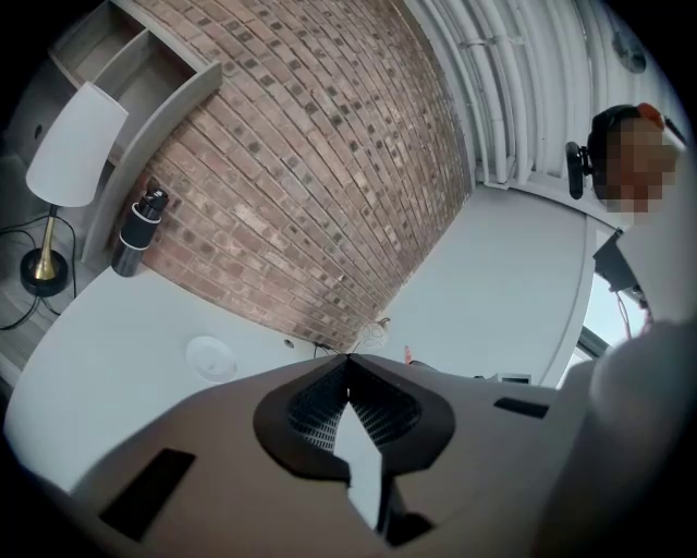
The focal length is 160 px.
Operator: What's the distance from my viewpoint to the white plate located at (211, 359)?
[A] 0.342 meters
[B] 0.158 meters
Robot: A
